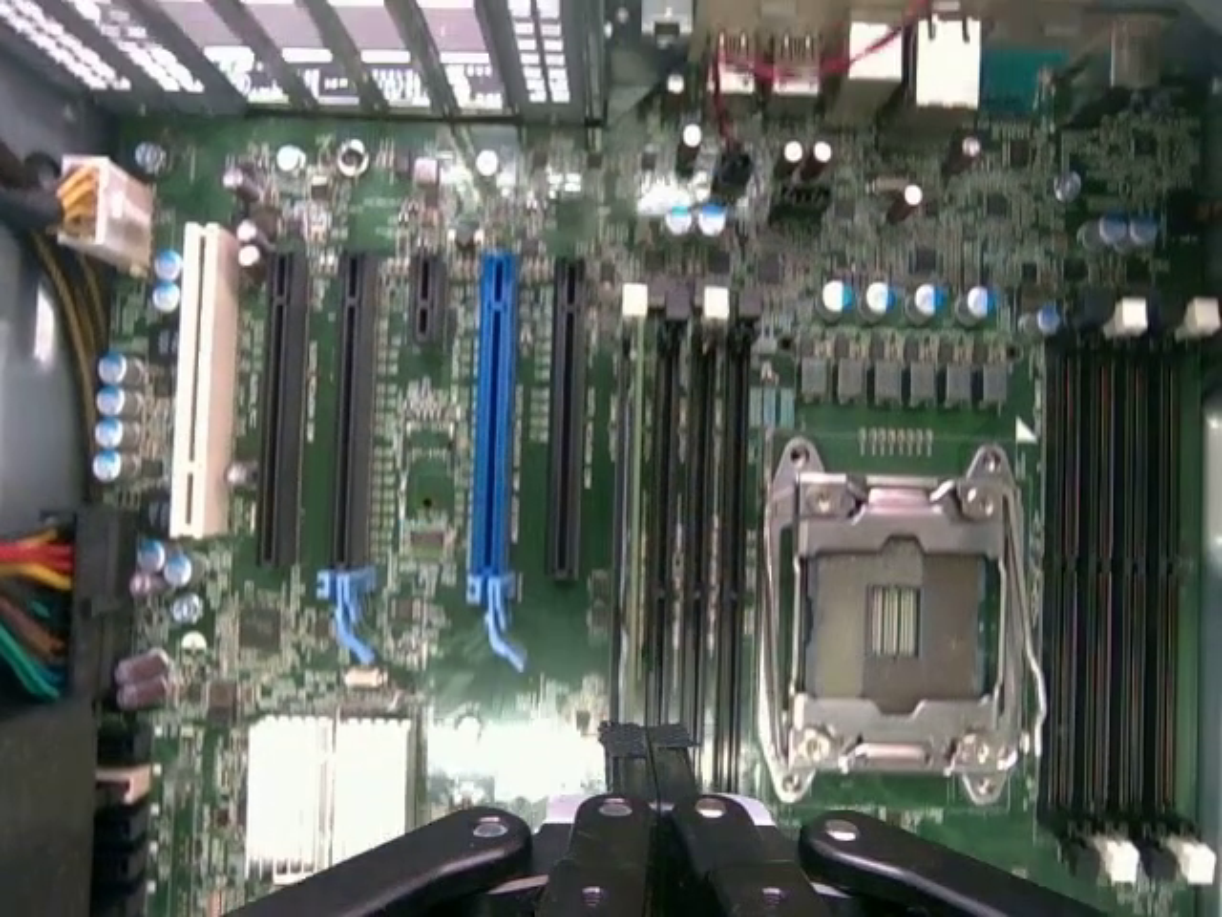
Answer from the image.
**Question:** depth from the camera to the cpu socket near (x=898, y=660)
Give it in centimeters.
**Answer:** 21.7 centimeters

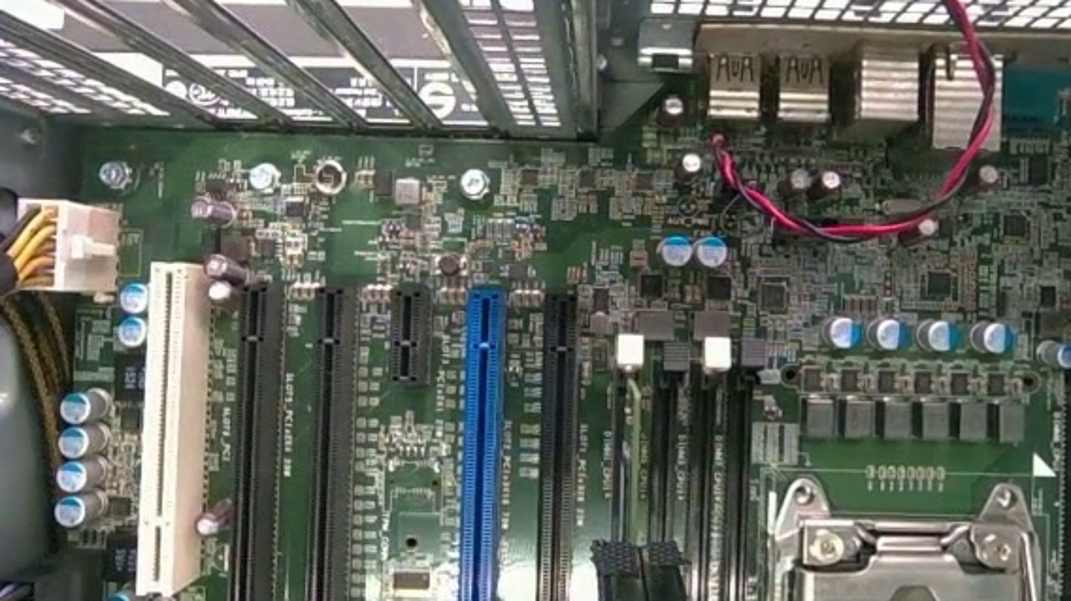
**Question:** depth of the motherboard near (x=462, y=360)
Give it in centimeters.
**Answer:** 20.7 centimeters

